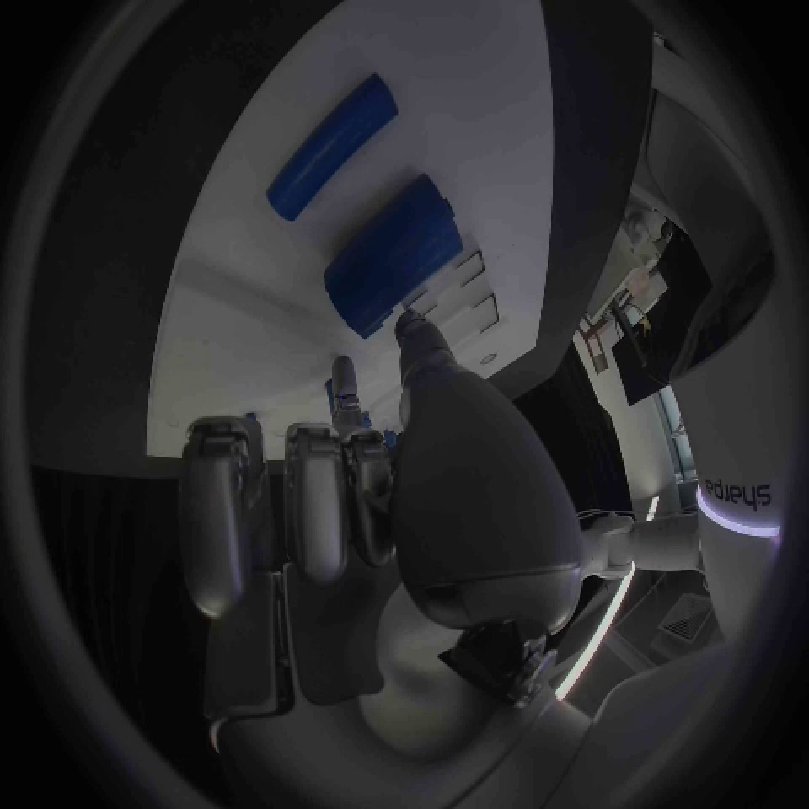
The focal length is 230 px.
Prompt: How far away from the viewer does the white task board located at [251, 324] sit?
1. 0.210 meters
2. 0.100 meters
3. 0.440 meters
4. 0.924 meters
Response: 2

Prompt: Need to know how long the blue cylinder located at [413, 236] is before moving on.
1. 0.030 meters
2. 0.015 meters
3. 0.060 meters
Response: 3

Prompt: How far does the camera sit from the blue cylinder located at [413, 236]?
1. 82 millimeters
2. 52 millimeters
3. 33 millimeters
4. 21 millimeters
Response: 1

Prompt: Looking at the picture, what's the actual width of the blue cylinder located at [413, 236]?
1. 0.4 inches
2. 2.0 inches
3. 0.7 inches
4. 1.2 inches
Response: 4

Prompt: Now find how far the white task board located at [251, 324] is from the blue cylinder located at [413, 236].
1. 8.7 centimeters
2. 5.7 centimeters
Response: 1

